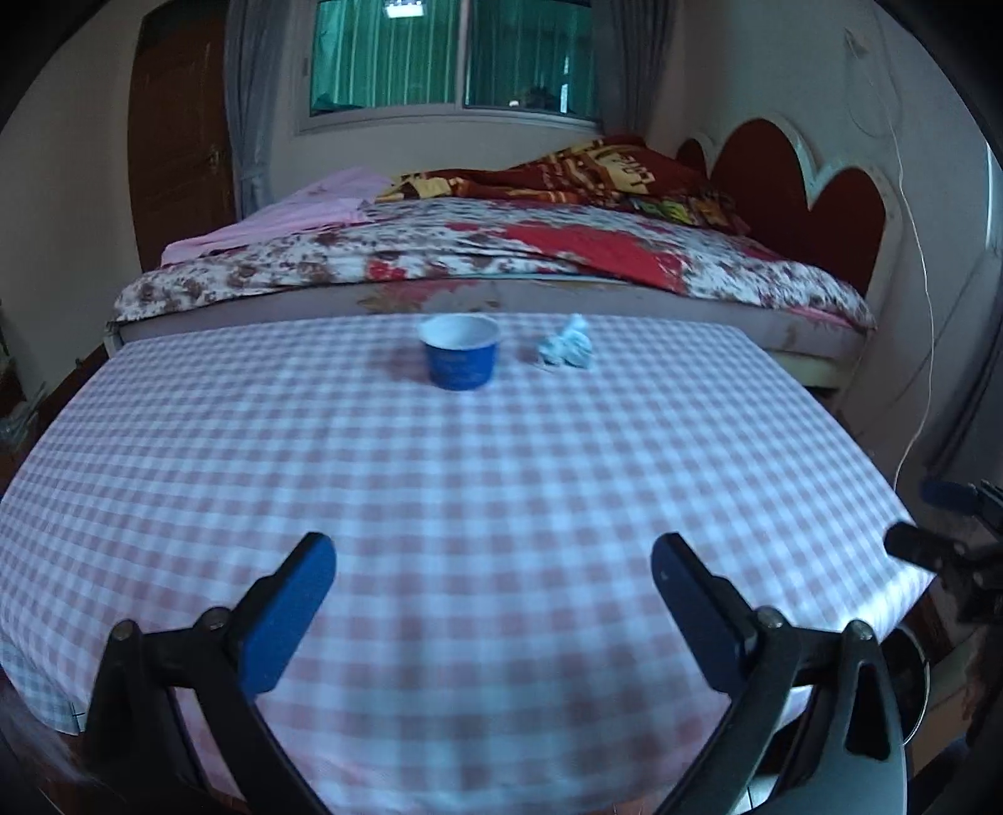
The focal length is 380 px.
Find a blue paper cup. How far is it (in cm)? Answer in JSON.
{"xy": [460, 352], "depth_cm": 33.6}
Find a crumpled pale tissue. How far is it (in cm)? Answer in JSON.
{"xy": [567, 346], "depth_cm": 40.9}
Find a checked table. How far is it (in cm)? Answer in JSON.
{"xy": [501, 476], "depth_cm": 28.6}
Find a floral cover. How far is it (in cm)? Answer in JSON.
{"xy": [501, 264], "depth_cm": 55.2}
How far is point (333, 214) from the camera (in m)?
0.696
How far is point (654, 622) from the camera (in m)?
0.193
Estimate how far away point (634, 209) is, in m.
1.189
